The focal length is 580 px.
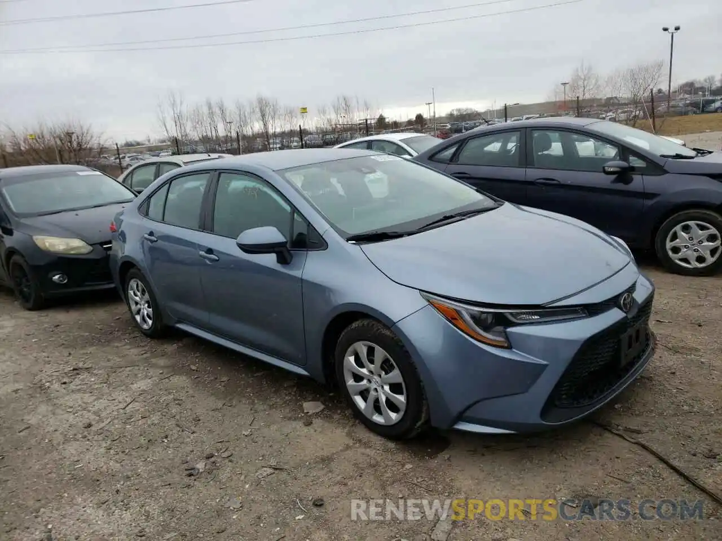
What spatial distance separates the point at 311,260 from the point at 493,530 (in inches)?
67.3

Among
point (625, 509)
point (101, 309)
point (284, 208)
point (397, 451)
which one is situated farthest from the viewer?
point (101, 309)

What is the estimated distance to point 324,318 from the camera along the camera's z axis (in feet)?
10.7

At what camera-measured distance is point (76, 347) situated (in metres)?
5.23

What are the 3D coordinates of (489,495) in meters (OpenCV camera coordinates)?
(0.60, 1.04, 2.67)

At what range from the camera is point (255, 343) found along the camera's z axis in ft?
12.6

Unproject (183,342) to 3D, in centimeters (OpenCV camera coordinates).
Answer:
(-156, 64, 507)

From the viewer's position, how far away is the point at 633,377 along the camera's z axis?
3.04 m

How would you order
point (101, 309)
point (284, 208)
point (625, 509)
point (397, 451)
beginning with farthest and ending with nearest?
point (101, 309), point (284, 208), point (397, 451), point (625, 509)

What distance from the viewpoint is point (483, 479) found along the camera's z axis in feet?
9.14

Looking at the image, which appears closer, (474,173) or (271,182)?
(271,182)

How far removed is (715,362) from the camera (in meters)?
3.69

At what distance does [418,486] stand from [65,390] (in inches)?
115

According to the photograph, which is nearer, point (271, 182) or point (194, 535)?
point (194, 535)

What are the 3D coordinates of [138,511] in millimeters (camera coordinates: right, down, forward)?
(-1098, 1190, 2842)

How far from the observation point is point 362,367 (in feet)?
10.4

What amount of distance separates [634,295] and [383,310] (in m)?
1.36

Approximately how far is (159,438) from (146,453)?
163 millimetres

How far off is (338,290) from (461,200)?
1.32 meters

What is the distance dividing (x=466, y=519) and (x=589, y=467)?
0.71 metres

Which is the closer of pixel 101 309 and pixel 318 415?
pixel 318 415

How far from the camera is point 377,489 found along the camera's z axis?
9.16ft

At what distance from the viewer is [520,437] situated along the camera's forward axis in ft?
10.2
